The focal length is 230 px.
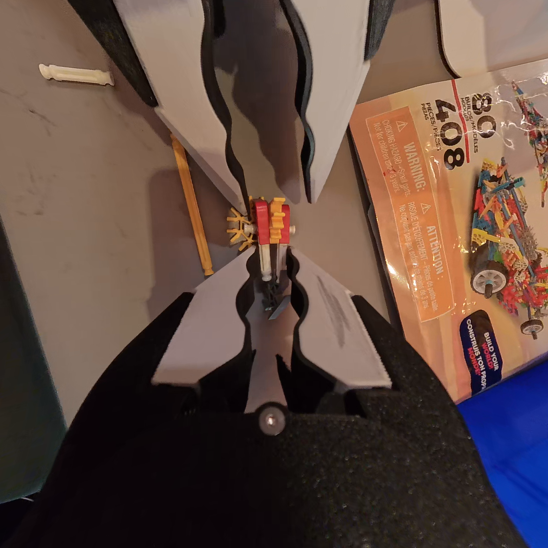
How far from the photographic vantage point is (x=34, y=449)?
0.131 meters

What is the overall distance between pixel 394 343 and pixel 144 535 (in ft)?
0.242

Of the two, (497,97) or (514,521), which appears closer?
(514,521)

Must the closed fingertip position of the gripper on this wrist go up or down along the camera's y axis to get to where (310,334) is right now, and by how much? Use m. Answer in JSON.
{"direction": "down", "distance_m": 0.035}

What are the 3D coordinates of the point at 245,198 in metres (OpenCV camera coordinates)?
(-0.015, -0.040, 0.123)

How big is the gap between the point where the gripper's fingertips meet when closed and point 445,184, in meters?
0.133

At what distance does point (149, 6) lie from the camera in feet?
0.213

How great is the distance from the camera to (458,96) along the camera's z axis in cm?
16.5

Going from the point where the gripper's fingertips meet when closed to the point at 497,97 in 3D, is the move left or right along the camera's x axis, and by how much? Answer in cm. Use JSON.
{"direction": "right", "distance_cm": 16.7}

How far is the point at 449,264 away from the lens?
0.169 metres

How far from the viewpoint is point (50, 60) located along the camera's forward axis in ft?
0.410

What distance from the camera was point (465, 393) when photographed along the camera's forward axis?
0.605 ft

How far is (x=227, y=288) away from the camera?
0.098 m

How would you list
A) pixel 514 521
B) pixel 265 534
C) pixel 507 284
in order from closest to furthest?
1. pixel 265 534
2. pixel 514 521
3. pixel 507 284

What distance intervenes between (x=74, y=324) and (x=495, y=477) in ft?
0.916

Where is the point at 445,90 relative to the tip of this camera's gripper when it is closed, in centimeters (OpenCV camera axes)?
(12.0, -11.4, 1.0)

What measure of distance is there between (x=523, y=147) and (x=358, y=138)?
144 millimetres

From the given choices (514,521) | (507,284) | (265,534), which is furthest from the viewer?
(507,284)

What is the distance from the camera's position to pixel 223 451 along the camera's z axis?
1.83 inches

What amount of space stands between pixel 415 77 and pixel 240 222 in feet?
0.544

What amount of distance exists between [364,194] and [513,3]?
7.03 inches

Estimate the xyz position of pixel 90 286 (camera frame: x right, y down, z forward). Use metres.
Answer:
(-0.112, 0.008, 0.141)

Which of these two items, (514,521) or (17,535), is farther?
(514,521)

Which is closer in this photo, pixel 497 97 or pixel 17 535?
pixel 17 535

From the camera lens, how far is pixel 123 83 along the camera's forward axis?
132mm

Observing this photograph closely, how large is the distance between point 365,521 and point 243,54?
0.209m

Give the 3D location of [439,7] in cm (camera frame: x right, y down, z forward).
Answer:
(11.6, -18.6, 16.1)
